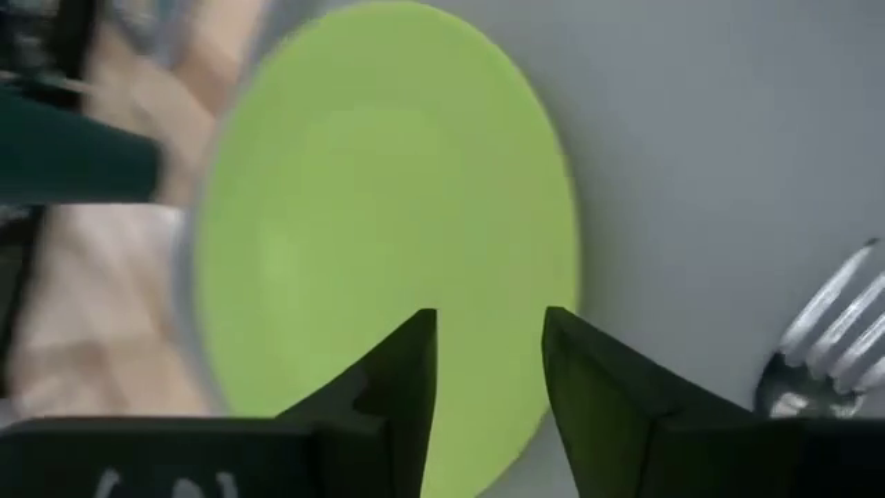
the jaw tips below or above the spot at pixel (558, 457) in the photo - Above.
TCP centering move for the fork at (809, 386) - Right by 10.3 centimeters, then down by 3.2 centimeters.
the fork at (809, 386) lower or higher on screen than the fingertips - Lower.
